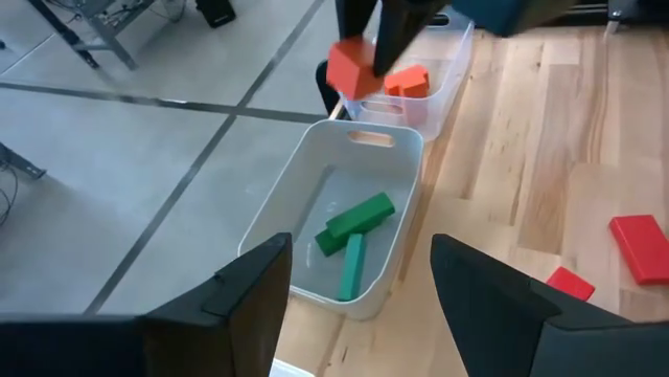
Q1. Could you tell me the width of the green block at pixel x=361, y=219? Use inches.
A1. Approximately 1.2 inches.

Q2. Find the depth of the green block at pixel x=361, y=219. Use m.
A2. Approximately 0.369 meters.

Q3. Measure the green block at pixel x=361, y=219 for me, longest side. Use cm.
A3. Approximately 7.4 centimeters.

